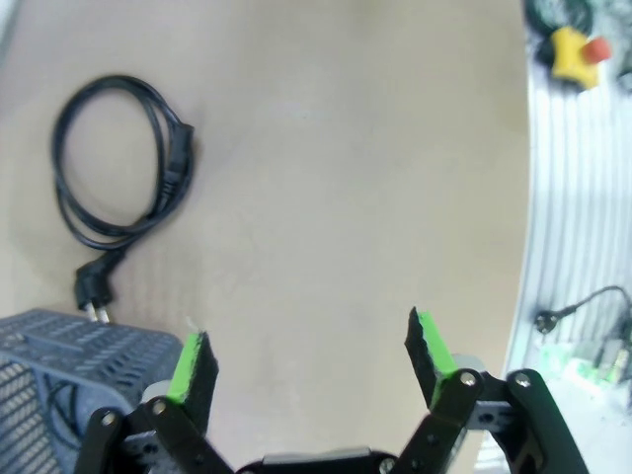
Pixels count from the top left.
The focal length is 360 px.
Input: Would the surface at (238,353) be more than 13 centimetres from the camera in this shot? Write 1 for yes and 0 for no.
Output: 1
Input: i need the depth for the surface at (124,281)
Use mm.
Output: 298 millimetres, roughly.
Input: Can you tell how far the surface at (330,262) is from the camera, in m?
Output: Around 0.299 metres.
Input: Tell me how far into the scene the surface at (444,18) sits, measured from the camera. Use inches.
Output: Looks like 11.0 inches.
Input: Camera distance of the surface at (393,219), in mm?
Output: Approximately 297 millimetres.
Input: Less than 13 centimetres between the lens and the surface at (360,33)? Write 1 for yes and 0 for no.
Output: 0
